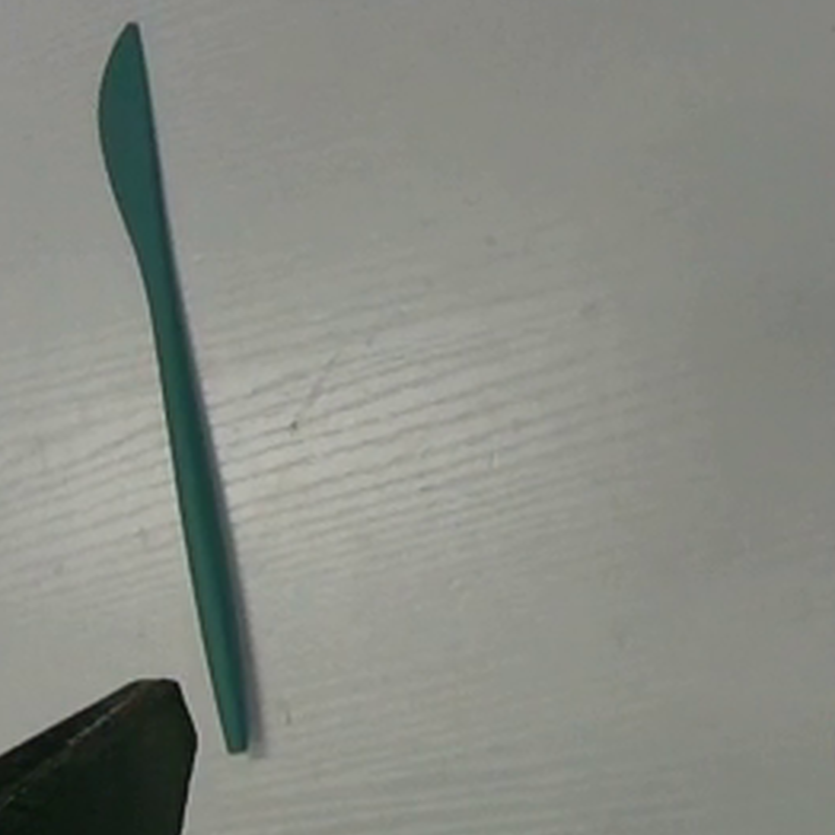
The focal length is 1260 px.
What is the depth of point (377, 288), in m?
0.29
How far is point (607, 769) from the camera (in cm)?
26.9
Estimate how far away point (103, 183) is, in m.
0.32
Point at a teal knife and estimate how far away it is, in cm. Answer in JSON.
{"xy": [125, 81], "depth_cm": 31.9}
